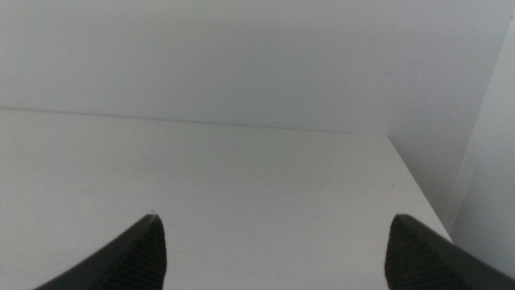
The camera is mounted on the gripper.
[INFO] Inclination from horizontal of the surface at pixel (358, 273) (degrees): 0
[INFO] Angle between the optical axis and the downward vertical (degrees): 63
